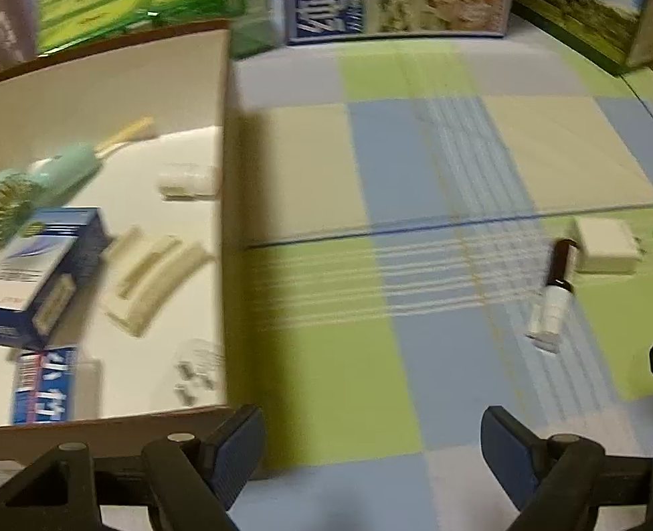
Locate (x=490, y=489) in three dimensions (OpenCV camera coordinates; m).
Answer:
(0.096, 0.133, 0.266)

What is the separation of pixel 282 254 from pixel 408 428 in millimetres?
163

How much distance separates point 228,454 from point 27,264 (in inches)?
10.91

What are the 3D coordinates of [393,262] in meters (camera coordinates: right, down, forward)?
(0.050, -0.002, 0.374)

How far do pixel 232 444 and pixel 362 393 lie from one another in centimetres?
20.8

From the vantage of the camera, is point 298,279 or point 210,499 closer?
point 210,499

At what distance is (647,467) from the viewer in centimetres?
7.7

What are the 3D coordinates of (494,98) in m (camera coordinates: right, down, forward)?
(0.178, -0.184, 0.501)

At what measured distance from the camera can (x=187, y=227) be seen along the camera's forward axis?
399 mm

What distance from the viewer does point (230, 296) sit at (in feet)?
0.809

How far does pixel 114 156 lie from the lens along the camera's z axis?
45.9 centimetres

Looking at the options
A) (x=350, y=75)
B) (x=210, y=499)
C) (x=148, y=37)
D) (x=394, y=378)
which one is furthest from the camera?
(x=350, y=75)

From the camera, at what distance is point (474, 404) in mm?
303

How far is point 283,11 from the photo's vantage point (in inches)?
20.95

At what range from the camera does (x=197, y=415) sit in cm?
18.3

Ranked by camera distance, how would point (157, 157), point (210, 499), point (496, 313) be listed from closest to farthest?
1. point (210, 499)
2. point (496, 313)
3. point (157, 157)

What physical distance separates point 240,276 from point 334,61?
1.076 feet

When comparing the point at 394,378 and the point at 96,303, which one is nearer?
the point at 394,378

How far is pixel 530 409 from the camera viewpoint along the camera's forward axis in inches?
11.69

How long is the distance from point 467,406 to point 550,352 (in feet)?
0.252

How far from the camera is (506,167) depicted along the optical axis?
1.428 feet

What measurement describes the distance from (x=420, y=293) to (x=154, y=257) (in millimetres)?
196

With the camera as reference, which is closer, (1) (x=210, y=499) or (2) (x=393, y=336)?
(1) (x=210, y=499)
